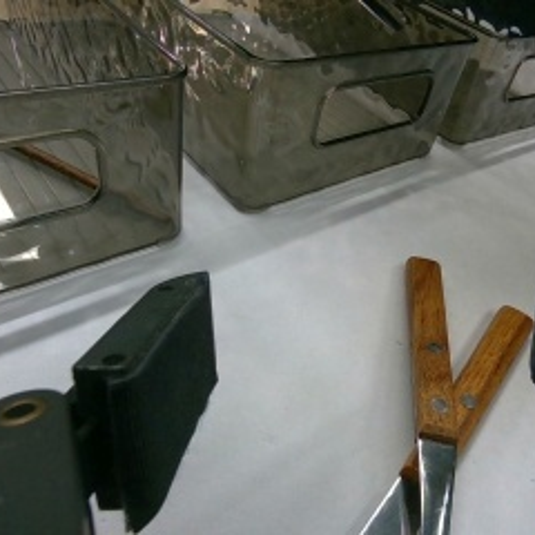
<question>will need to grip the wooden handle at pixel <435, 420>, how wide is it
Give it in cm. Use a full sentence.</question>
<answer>The physical width of the wooden handle at pixel <435, 420> comes out to 1.3 cm.</answer>
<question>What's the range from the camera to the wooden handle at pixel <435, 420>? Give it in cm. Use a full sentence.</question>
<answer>From where the picture was taken, the wooden handle at pixel <435, 420> is about 15.1 cm away.</answer>
